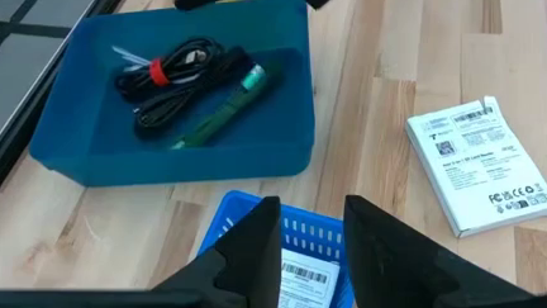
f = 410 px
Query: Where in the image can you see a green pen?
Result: (227, 113)
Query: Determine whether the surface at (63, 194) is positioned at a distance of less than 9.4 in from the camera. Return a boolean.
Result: false
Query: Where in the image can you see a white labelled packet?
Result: (299, 299)
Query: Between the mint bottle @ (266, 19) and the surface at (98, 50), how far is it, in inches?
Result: not in the image
